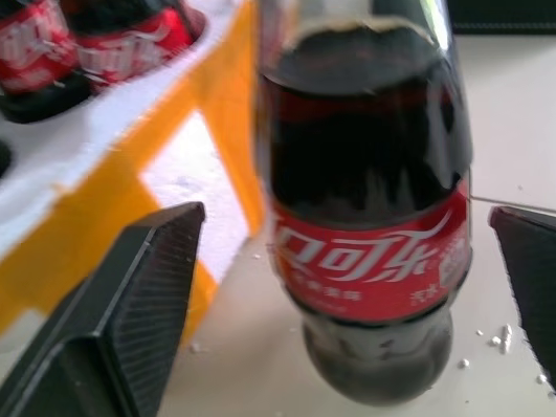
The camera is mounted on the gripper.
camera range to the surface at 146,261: 7 cm
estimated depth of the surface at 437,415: 14 cm
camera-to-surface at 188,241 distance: 9 cm
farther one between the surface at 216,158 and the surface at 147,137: the surface at 216,158
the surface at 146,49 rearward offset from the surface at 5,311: 4 cm
